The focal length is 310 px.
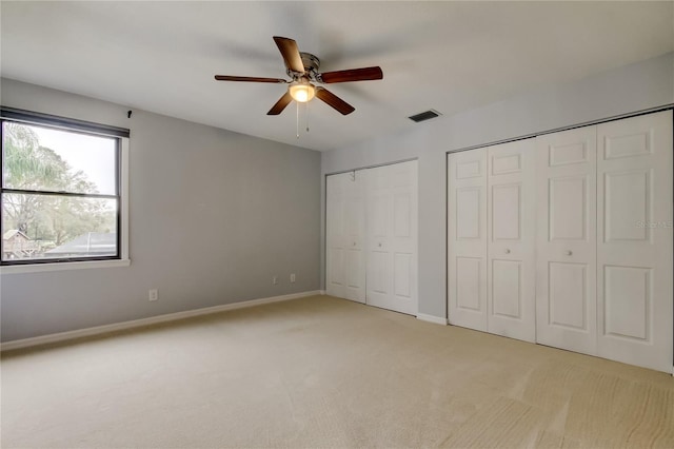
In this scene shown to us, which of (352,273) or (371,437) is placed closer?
(371,437)

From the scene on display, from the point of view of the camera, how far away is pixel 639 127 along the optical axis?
2.55 metres

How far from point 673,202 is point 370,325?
115 inches

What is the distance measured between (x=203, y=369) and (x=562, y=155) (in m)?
3.75

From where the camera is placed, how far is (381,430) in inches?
68.0

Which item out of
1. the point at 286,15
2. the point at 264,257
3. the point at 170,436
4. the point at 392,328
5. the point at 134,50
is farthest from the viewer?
the point at 264,257

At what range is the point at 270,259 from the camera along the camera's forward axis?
4.76 meters

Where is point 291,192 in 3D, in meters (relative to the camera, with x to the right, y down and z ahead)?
(-0.75, -0.53, 5.03)

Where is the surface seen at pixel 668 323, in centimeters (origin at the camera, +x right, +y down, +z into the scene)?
(261, 78, 241)

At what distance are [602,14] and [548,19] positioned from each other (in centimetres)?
32

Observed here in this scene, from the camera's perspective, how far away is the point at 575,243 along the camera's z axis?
287 cm

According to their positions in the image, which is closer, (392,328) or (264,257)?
(392,328)

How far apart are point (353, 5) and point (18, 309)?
3912 millimetres

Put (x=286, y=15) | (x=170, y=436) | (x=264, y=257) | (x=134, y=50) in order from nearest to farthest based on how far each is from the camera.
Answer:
1. (x=170, y=436)
2. (x=286, y=15)
3. (x=134, y=50)
4. (x=264, y=257)

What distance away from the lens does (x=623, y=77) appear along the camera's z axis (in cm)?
259

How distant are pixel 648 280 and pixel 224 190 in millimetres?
4580

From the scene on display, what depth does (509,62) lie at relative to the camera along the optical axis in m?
2.54

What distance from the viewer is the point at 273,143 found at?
15.7ft

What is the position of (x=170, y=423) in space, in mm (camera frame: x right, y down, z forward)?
(-971, 1154, 1777)

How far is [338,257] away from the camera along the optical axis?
517cm

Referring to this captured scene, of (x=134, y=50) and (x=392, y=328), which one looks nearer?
(x=134, y=50)

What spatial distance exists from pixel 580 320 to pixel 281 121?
12.6 feet

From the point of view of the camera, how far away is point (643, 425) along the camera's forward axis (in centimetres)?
178
